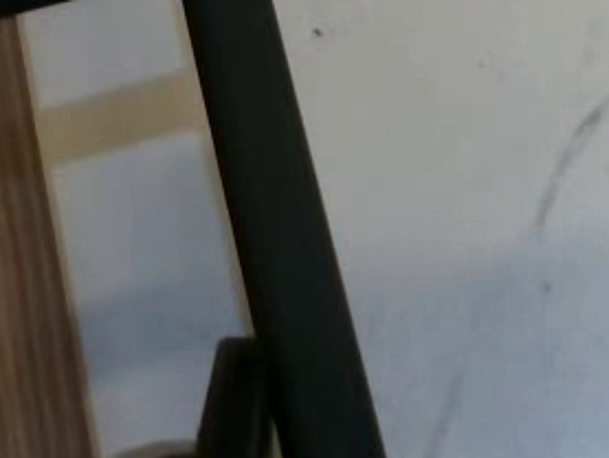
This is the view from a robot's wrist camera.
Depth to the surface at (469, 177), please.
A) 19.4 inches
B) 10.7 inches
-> B
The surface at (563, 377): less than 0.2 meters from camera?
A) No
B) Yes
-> A
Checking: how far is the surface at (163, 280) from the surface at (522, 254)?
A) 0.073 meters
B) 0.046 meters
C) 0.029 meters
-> A
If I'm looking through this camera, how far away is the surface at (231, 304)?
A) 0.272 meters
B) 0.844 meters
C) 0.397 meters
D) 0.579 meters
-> A
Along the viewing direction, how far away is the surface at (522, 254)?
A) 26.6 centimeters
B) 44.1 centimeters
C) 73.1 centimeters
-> A
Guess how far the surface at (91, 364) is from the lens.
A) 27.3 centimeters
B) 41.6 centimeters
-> A
